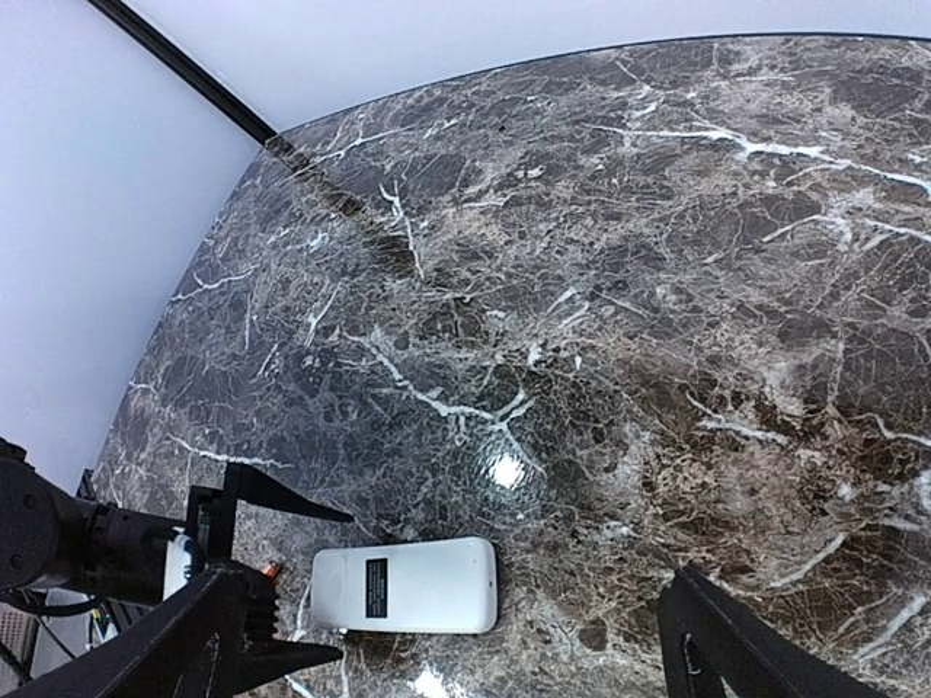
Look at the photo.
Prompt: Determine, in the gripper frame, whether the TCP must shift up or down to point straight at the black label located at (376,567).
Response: down

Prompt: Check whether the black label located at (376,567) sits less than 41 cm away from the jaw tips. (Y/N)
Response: Y

